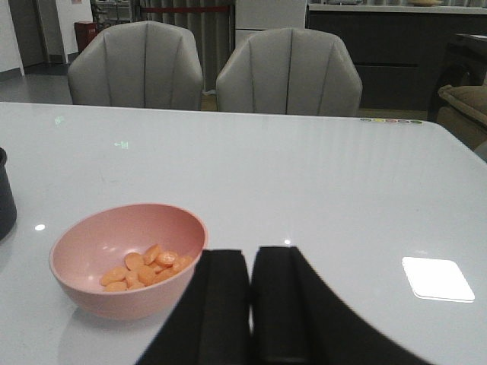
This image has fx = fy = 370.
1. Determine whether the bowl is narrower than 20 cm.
Yep
